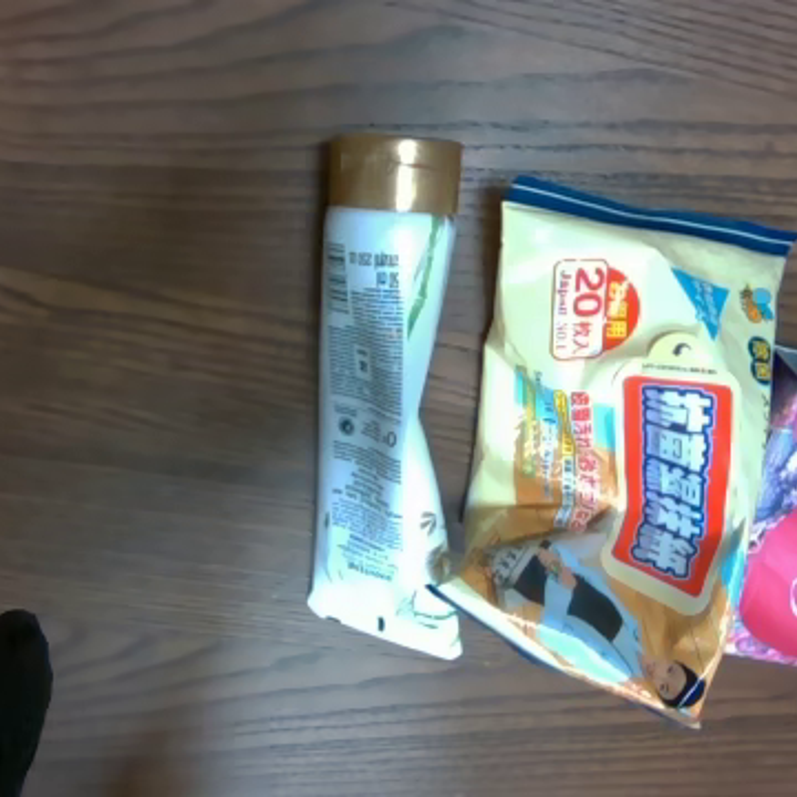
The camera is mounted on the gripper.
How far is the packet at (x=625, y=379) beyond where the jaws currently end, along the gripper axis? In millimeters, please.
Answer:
Estimated 185 mm.
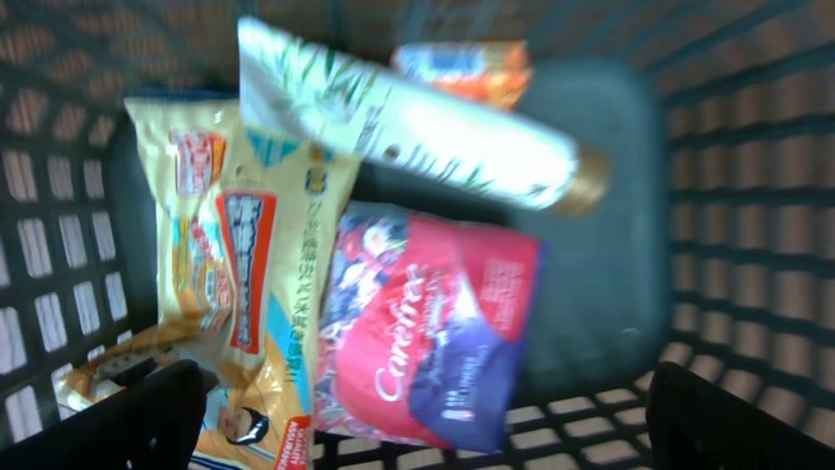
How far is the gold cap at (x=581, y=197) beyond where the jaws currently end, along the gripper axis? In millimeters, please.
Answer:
Estimated 168 mm.
